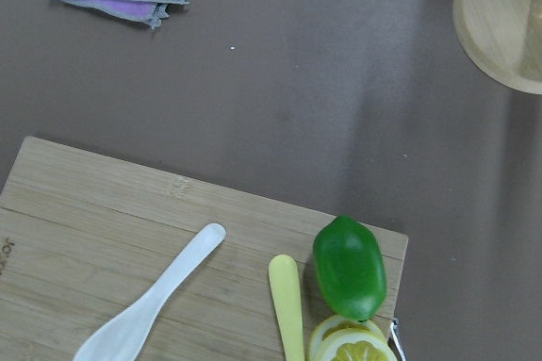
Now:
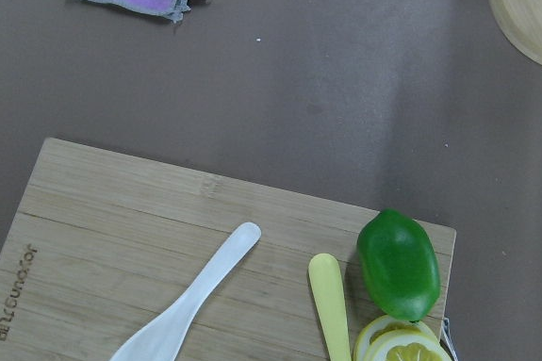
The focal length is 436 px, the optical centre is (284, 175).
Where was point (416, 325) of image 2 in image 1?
[364, 324]
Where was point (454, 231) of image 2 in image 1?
[407, 237]
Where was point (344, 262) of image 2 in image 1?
[302, 263]
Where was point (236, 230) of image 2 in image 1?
[202, 230]
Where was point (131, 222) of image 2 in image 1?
[104, 220]
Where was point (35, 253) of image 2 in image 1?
[12, 246]
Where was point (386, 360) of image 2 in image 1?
[336, 356]
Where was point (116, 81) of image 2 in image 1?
[95, 84]
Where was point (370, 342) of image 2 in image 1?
[323, 339]
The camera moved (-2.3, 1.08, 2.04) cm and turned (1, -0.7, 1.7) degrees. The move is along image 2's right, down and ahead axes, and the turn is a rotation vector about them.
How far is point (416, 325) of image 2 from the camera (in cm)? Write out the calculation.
Same point in image 1: (364, 324)
Lens distortion: small
Corrected for the turn = (364, 324) rotated by (-1, 0.7, -1.7) degrees = (375, 330)
Parallax in x = 375 - 416 = -41 px
Pixels from centre = 375 - 284 = 91 px
Depth = (focal length × move right - pixels from centre × move ahead) / parallax = (436 × (-2.3) - 91 × 2.04) / (-41) = (-1002.8 - 185.64) / (-41) = -1188.44 / (-41) = 29.0 cm
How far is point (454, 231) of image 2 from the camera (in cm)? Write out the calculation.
Same point in image 1: (407, 237)
Lens distortion: small
Corrected for the turn = (407, 237) rotated by (-1, 0.7, -1.7) degrees = (415, 241)
Parallax in x = 415 - 454 = -39 px
Pixels from centre = 415 - 284 = 131 px
Depth = (focal length × move right - pixels from centre × move ahead) / parallax = (436 × (-2.3) - 131 × 2.04) / (-39) = (-1002.8 - 267.24) / (-39) = -1270.04 / (-39) = 32.6 cm
